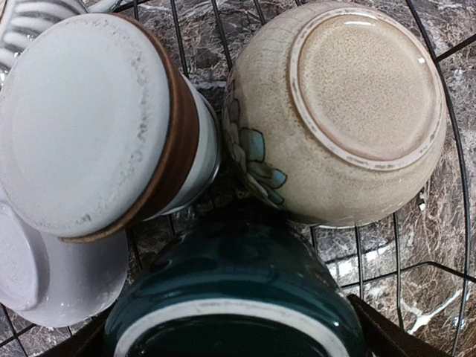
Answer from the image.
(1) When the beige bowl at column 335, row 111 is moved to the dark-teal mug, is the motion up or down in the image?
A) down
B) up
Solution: A) down
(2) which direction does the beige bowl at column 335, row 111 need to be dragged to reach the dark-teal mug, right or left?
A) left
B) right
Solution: A) left
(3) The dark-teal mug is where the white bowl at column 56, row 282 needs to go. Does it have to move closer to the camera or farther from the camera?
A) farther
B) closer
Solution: B) closer
